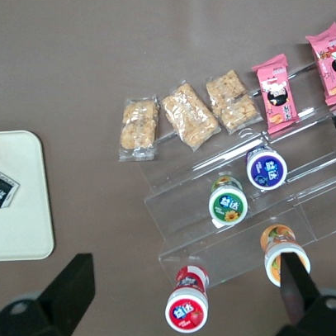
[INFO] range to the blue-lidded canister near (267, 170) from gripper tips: 30.2cm
